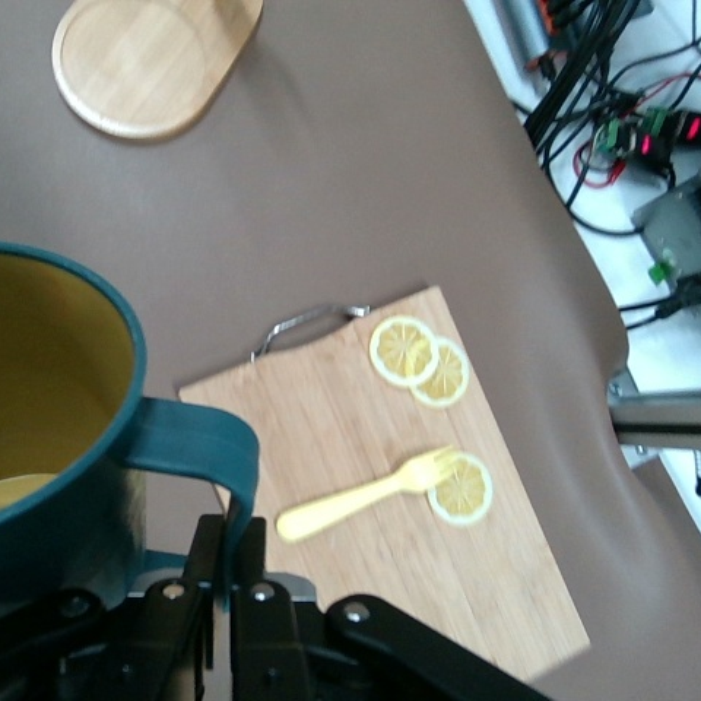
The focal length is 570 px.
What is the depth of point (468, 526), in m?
0.466
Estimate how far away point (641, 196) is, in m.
0.560
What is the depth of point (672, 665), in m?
0.493
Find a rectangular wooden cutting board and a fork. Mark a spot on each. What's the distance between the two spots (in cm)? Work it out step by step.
Rectangular wooden cutting board: at (336, 427), depth ≈ 45.8 cm
Fork: at (430, 468), depth ≈ 45.5 cm
Offset in the image plane ≈ 8.2 cm
Depth offset = 45.8 − 45.5 = 0.3 cm
Total distance = √(offset in the image plane² + depth offset²) = √(8.2² + 0.3²) = 8.2 cm
